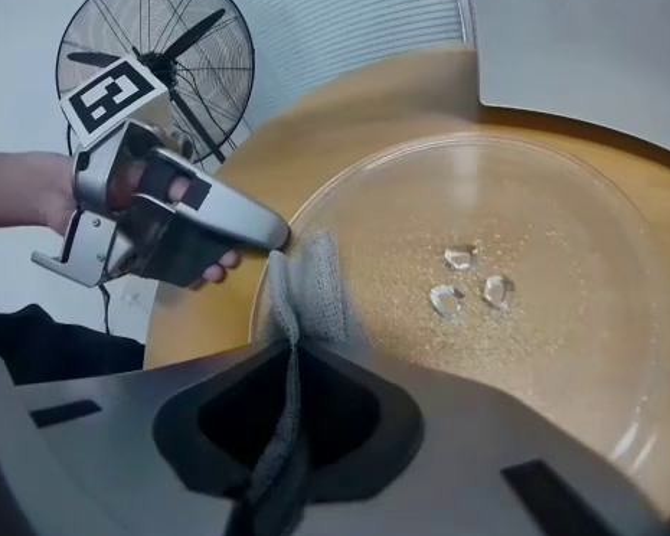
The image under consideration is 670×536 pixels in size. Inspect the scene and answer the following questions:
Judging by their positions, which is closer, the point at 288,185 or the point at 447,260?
the point at 447,260

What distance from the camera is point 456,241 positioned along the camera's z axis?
0.124 m

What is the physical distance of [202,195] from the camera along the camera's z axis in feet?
0.358

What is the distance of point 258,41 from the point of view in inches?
21.91

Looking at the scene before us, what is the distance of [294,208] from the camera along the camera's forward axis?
19.6cm

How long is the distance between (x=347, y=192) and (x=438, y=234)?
0.260ft

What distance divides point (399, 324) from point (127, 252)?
175 mm

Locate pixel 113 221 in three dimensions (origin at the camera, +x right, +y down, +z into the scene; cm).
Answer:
(-13.3, -2.4, 8.8)

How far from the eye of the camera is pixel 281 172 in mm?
242

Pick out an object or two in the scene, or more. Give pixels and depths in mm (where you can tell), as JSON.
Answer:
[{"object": "cloth", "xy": [314, 283], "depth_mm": 124}, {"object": "plate", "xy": [523, 268]}]

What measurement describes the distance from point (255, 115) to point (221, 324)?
1121mm

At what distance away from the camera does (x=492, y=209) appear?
126mm

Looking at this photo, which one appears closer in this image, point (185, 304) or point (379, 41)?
point (185, 304)

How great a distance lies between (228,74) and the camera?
518 mm

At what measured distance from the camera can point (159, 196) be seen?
0.330 feet

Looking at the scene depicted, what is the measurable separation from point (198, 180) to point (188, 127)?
85.0 centimetres

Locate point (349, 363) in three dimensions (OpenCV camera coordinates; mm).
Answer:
(6, 38, 85)
